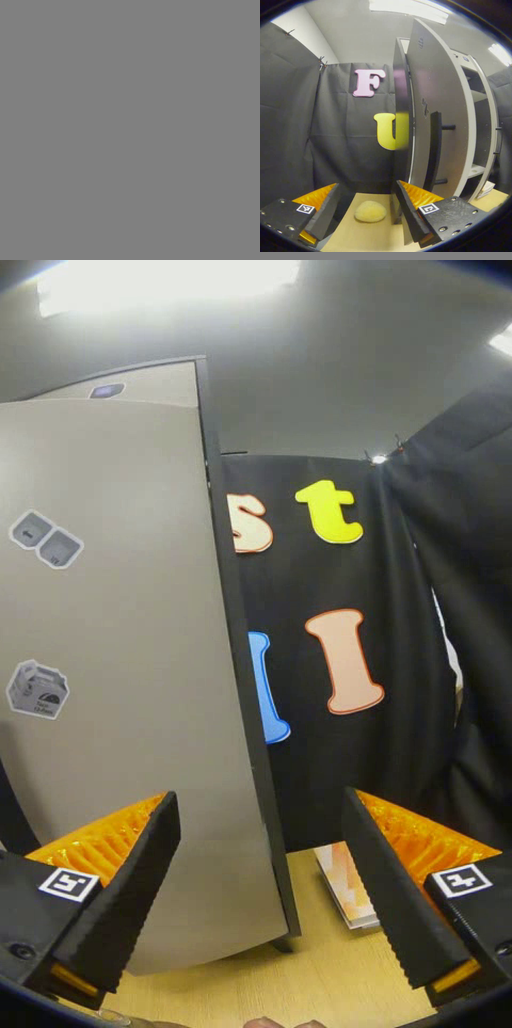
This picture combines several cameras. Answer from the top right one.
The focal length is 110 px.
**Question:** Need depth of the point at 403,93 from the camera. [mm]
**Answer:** The point at 403,93 sits about 415 millimetres away.

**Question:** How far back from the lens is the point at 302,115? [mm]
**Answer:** Depth: 648 millimetres.

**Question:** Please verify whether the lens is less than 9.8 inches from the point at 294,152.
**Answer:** no

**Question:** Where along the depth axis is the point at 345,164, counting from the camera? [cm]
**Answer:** Its depth is about 76.6 centimetres.

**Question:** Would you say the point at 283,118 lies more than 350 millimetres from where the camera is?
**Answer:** yes

